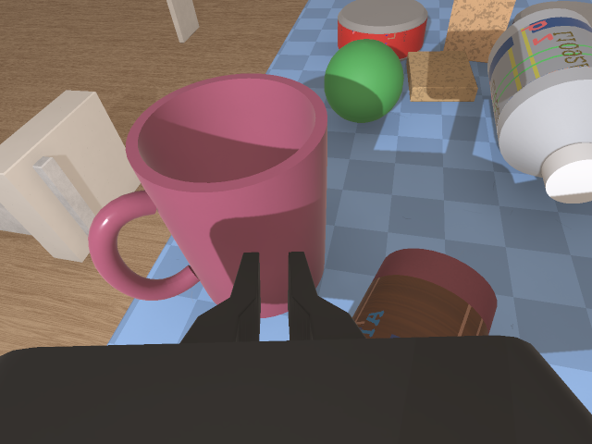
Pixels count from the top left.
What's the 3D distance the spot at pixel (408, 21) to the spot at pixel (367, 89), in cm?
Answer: 13 cm.
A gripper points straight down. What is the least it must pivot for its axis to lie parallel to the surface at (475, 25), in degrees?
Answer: 0°.
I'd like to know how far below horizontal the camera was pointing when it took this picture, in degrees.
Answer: 48°.
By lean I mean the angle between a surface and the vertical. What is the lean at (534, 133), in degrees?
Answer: 18°.
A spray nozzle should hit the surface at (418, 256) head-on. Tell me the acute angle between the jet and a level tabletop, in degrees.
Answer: 67°.
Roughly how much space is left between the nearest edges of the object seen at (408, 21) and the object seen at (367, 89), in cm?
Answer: 6 cm.
